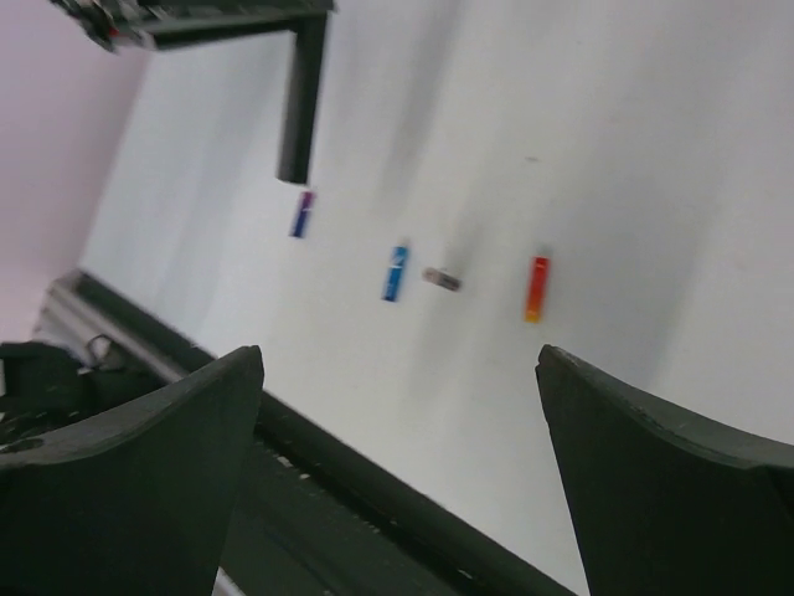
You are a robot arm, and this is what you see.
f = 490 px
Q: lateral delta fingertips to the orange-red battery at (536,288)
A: Right 3.5 inches
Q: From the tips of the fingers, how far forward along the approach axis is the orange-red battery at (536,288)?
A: 4.9 inches
